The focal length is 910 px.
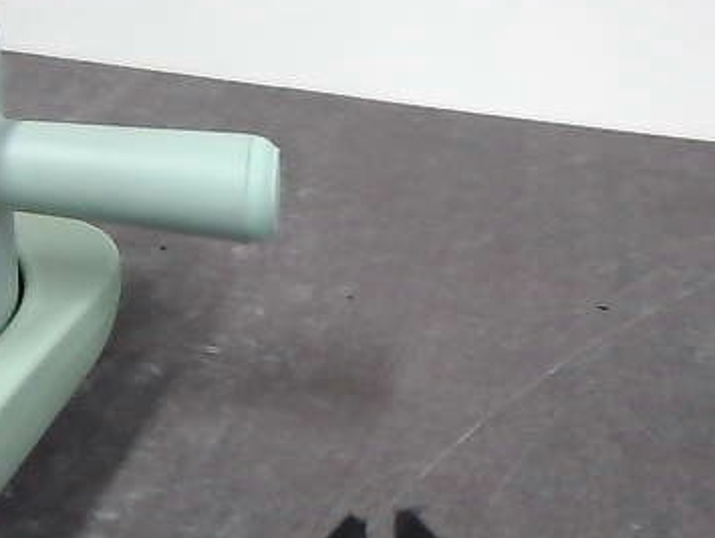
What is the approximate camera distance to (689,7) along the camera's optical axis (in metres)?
0.679

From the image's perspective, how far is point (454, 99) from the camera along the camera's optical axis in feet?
2.412

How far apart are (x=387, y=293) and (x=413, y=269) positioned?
3.2 centimetres

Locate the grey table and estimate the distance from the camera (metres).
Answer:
(683,414), 0.383 metres

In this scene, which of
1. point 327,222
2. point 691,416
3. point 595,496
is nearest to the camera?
point 595,496

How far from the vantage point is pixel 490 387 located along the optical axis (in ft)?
1.278

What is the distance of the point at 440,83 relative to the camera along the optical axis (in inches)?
28.83

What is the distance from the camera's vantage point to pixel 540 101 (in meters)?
0.726

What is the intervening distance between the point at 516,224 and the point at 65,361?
316 millimetres

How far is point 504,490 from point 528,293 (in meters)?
0.159

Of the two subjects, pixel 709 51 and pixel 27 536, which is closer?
pixel 27 536

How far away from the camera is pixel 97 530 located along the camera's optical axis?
0.296 meters

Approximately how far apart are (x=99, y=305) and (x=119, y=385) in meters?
0.057

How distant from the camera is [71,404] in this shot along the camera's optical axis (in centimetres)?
35.5

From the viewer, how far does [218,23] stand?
73.9 cm

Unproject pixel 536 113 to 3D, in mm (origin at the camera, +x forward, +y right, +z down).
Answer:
(731, 143, -123)

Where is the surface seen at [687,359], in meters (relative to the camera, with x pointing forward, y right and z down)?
(0.423, 0.156, 0.043)

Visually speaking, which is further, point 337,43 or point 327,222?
point 337,43
